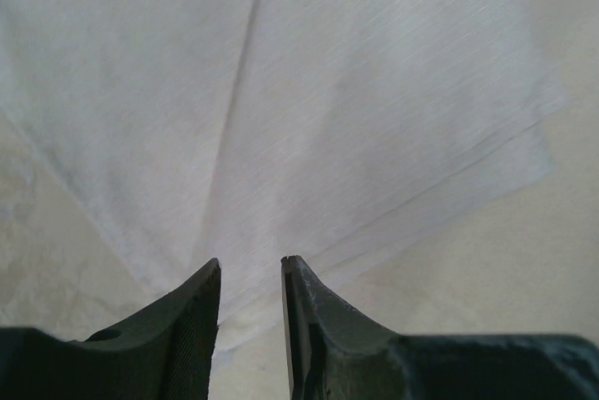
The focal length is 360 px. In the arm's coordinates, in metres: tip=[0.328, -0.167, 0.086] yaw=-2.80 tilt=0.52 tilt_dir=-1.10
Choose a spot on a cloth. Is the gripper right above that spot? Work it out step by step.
Cloth: at (256, 131)
Spot straight below the gripper: (271, 206)
Gap right in the image ≈ -0.008 m
Gap up in the image ≈ 0.045 m
Image right, in the arm's axes = (cos(yaw), sin(yaw)) = (cos(-2.80), sin(-2.80)) = (-0.942, -0.335)
Image up, in the arm's axes = (-sin(yaw), cos(yaw)) = (0.335, -0.942)
Move = gap right × image right + gap up × image up = -0.008 × (-0.942, -0.335) + 0.045 × (0.335, -0.942) = (0.023, -0.040) m
Goal = tip + move = (0.328, -0.167) + (0.023, -0.040) = (0.351, -0.207) m
Distance to move = √(0.023² + (-0.040)²) = 0.046 m
Lined up (within 0.02 m)? 0.046 ≥ 0.02, so no
